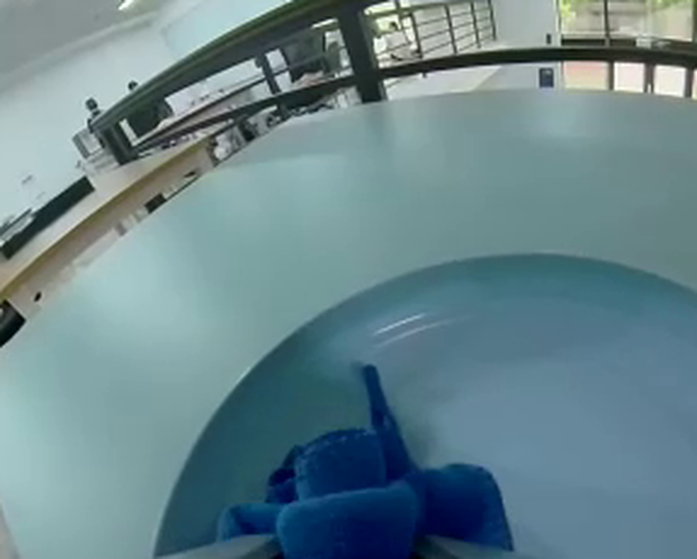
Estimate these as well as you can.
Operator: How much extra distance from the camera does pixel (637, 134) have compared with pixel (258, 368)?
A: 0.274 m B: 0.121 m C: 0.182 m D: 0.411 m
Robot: C
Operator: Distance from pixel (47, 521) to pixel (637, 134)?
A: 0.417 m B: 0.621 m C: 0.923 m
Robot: B
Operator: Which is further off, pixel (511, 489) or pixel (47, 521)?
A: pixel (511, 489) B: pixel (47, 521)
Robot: B
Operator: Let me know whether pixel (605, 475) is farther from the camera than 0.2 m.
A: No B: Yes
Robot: A
